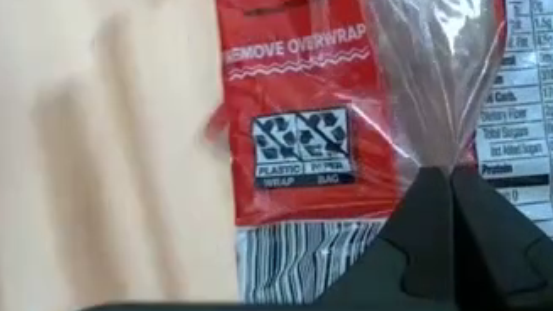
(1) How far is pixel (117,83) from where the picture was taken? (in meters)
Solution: From the lens, pixel (117,83) is about 0.33 meters away.
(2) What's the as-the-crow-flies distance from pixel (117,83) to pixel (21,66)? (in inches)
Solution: From pixel (117,83) to pixel (21,66) it is 2 inches.
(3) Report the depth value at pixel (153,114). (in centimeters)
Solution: The distance from the camera to pixel (153,114) is 32 centimeters.
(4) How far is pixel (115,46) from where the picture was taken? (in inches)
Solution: Measured from the camera, pixel (115,46) is 13 inches away.
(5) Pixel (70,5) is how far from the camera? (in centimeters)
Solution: From where the picture was taken, pixel (70,5) is about 34 centimeters away.
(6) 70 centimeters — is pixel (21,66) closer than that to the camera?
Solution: yes
